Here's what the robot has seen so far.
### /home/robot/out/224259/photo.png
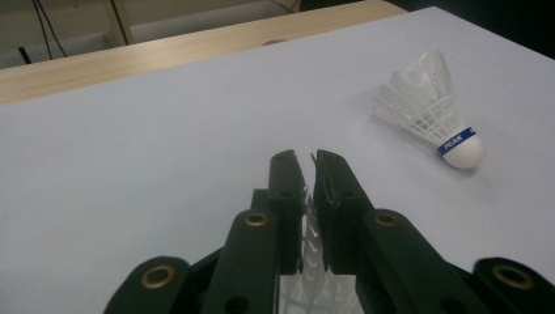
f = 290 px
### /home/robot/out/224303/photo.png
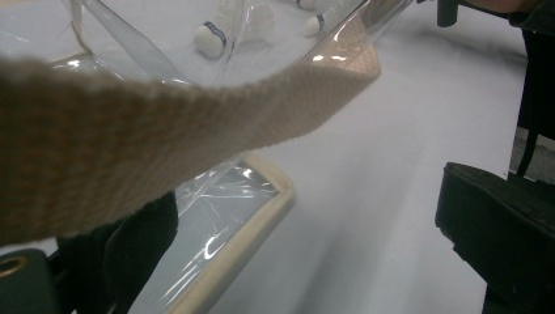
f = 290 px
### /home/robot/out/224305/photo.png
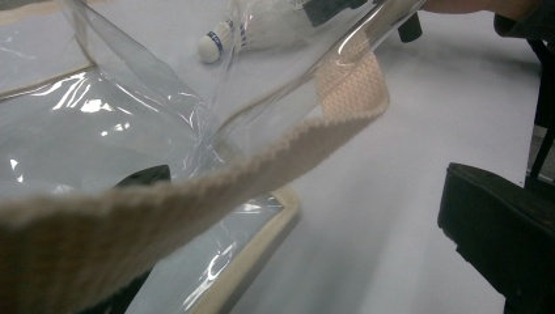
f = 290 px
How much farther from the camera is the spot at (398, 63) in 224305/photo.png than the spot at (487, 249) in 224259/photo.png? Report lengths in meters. 0.156 m
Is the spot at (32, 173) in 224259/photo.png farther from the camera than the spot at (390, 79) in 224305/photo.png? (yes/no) no
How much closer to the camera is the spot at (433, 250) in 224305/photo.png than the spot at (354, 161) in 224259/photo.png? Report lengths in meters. 0.033 m
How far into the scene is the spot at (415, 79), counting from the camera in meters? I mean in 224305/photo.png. 0.300 m
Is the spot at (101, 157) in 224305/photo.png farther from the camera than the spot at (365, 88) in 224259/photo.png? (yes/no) no
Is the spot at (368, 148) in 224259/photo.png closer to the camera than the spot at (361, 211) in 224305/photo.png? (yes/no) no
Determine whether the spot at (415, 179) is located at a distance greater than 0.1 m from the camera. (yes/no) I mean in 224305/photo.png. yes
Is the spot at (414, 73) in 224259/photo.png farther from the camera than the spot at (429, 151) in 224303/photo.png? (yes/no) no
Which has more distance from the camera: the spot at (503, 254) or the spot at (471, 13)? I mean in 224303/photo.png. the spot at (471, 13)
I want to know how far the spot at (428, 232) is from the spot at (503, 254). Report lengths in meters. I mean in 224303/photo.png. 0.123 m
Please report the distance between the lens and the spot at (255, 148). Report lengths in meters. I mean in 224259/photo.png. 0.204 m
